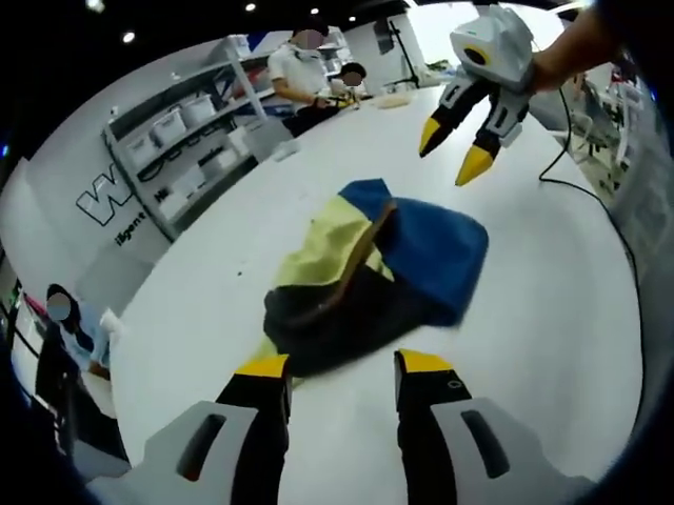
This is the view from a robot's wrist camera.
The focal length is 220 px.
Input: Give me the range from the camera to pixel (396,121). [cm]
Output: ~71.5 cm
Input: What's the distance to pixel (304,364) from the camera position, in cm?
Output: ~18.0 cm
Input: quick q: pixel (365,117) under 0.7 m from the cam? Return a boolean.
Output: false
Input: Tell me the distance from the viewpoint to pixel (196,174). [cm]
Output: ~180.3 cm
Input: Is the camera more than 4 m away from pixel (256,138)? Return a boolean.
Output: false
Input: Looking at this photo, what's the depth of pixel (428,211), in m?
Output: ~0.258 m
